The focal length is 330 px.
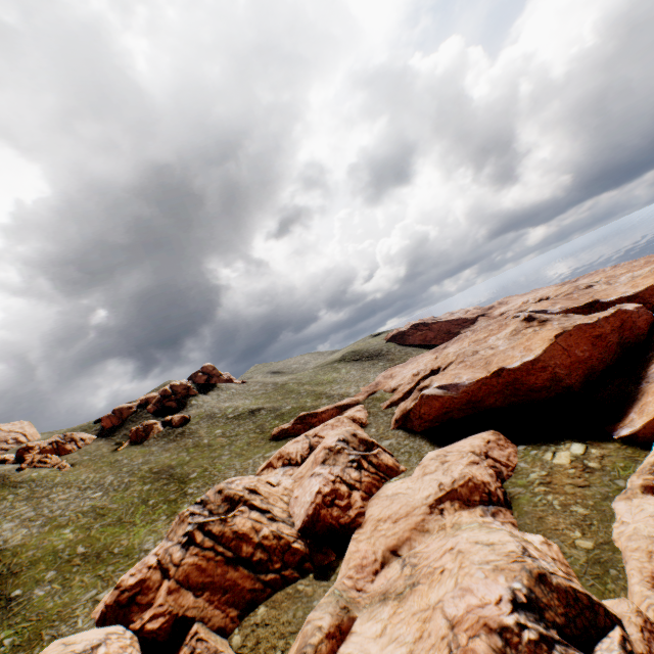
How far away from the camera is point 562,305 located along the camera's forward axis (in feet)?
222

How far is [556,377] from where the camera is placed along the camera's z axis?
146ft

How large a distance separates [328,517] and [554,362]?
35545mm

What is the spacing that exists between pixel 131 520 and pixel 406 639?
38.7 meters

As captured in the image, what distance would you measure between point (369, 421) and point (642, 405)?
34580 mm

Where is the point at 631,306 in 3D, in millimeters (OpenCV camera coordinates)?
(47966, -3305, 51594)

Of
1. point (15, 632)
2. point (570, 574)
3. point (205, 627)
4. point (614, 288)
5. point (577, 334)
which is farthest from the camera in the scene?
point (614, 288)

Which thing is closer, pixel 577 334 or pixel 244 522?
pixel 244 522

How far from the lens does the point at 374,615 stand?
22797 mm

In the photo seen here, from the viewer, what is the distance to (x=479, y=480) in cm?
3084

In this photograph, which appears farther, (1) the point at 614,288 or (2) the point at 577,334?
(1) the point at 614,288

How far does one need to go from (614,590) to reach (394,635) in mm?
15026

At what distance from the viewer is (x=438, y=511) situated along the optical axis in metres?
29.6

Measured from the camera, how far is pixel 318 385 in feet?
259

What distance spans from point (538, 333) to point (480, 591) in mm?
42064

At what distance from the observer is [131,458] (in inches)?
2404

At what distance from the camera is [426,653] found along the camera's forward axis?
18000 mm

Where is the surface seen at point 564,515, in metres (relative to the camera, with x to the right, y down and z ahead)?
(20.36, 16.15, 28.02)

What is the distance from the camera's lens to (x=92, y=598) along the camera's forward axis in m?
31.5

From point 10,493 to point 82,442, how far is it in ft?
61.4

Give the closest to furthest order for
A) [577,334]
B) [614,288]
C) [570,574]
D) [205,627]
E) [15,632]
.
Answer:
1. [570,574]
2. [205,627]
3. [15,632]
4. [577,334]
5. [614,288]

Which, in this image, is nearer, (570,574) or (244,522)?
(570,574)

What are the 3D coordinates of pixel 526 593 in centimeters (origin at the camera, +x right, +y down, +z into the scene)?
(1044, 1392, 1709)
